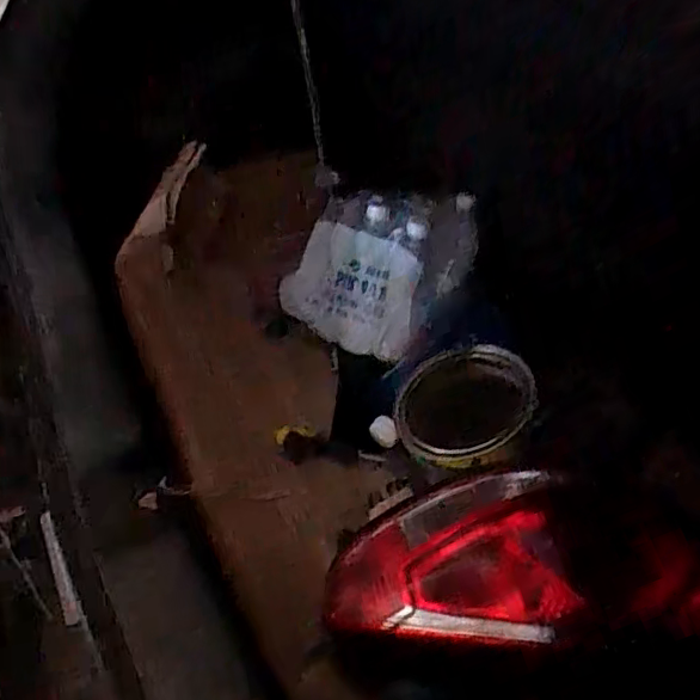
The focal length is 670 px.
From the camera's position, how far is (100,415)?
1.027 metres

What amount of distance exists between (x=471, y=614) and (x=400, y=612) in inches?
2.50

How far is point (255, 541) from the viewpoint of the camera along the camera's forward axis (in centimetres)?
83.9

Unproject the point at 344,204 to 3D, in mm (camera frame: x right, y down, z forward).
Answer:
(-8, -216, 997)

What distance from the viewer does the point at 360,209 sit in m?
0.981

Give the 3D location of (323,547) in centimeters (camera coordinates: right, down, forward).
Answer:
(-3.4, 25.0, 84.8)

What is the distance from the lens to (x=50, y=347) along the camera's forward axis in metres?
1.007

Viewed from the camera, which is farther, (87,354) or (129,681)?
(87,354)

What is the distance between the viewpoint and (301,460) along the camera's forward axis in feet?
2.853

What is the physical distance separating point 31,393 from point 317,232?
19.29 inches

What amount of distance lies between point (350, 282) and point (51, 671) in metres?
0.647

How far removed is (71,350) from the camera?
1.012 meters

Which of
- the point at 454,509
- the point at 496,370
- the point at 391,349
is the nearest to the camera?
the point at 454,509

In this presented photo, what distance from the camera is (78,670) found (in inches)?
34.06

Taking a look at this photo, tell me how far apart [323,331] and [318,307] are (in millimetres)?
42

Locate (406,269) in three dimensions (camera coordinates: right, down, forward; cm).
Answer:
(8.0, -11.3, 93.9)

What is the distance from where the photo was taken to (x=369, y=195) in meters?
0.966

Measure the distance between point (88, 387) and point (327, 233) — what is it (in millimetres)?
434

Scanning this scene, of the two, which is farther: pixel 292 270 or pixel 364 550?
pixel 292 270

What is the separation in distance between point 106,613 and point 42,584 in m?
0.272

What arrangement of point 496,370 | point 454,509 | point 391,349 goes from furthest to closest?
point 391,349, point 496,370, point 454,509

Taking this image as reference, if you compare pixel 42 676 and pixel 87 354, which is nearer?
pixel 42 676

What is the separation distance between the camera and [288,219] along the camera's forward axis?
3.804ft
